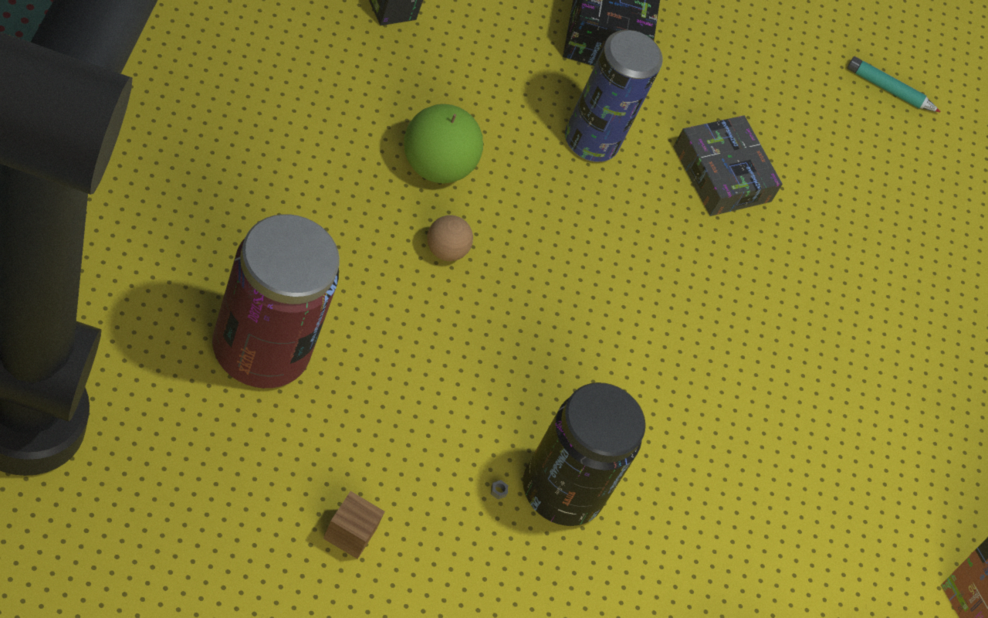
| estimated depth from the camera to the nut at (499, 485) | 1.83 m |
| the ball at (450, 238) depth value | 1.91 m |
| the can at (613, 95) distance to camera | 1.96 m |
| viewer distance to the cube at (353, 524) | 1.74 m |
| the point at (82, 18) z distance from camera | 1.32 m |
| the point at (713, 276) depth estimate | 2.00 m |
